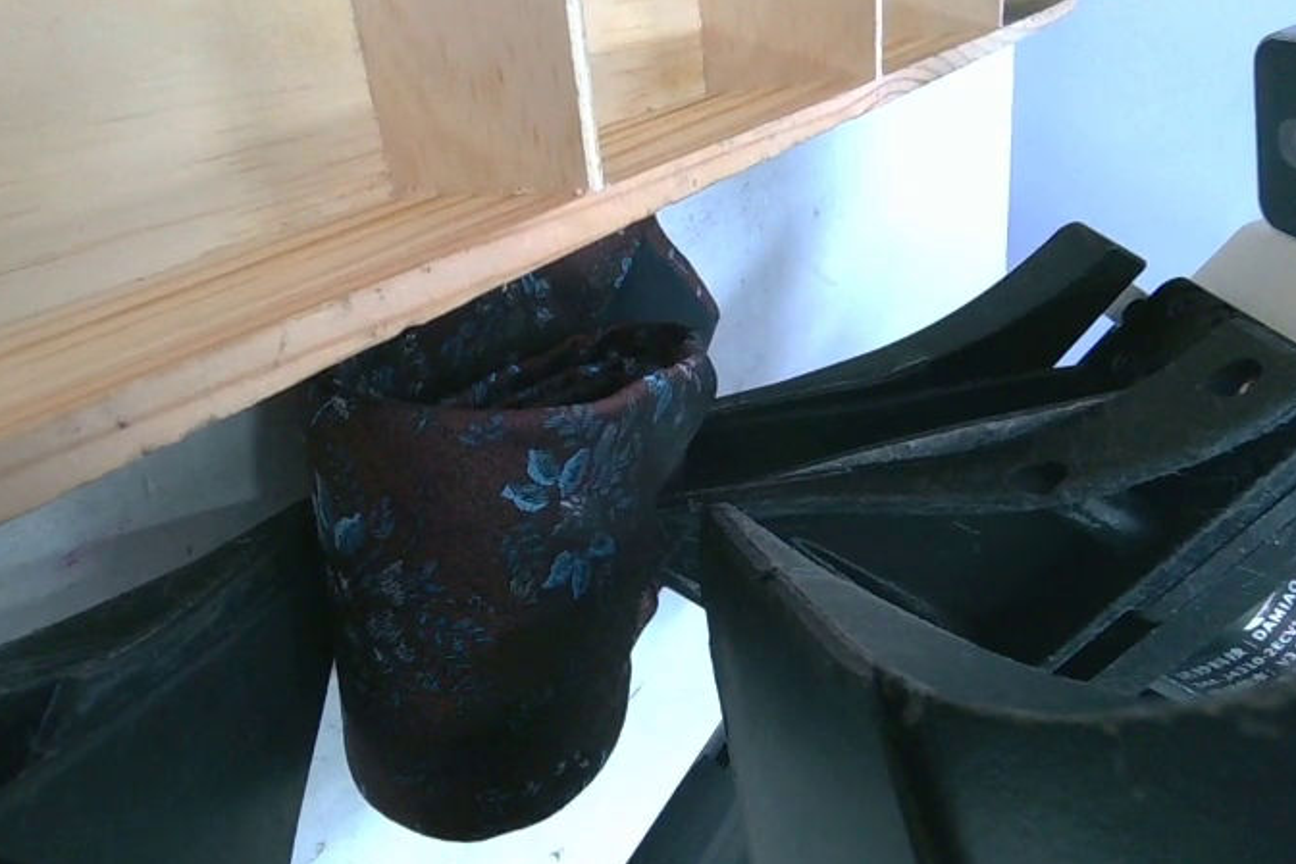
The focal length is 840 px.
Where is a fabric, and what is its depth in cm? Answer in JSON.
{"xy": [505, 426], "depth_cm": 10.6}
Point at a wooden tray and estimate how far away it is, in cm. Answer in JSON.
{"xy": [126, 172], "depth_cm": 11.4}
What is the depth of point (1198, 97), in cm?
46.6
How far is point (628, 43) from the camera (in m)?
0.20
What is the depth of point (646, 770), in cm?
26.5
